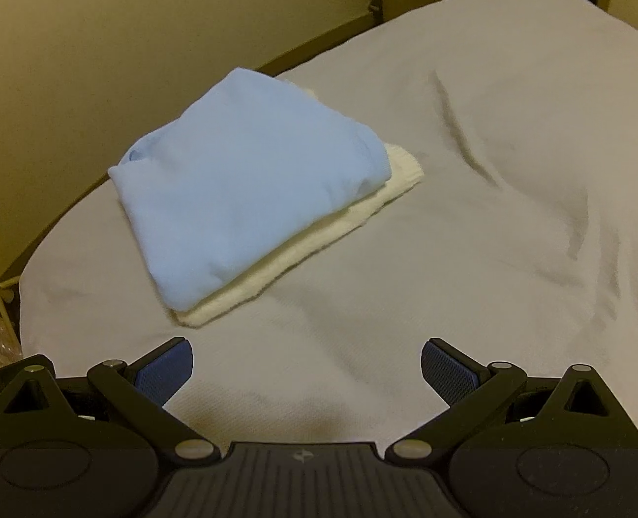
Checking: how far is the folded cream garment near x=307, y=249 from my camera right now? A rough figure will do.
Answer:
15 inches
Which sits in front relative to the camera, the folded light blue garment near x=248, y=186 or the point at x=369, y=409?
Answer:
the point at x=369, y=409
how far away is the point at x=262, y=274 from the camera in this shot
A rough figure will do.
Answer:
15 inches
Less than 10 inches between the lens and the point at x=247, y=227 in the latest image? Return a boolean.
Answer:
false
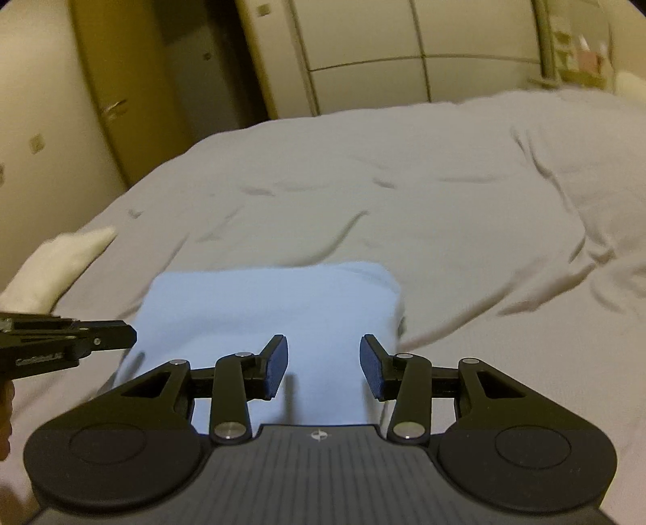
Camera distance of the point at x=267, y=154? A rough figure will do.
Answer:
27 inches
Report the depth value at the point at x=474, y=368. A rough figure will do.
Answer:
3 inches
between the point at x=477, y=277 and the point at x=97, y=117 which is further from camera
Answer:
the point at x=97, y=117
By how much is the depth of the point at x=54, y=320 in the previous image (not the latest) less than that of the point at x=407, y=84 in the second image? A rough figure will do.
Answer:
43 inches
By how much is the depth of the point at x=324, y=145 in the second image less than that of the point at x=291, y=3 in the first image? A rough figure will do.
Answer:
21 inches
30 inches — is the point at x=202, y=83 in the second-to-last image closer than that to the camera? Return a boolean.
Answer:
false
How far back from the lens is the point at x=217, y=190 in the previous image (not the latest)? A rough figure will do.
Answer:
14 inches
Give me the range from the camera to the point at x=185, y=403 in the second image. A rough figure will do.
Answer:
3 inches
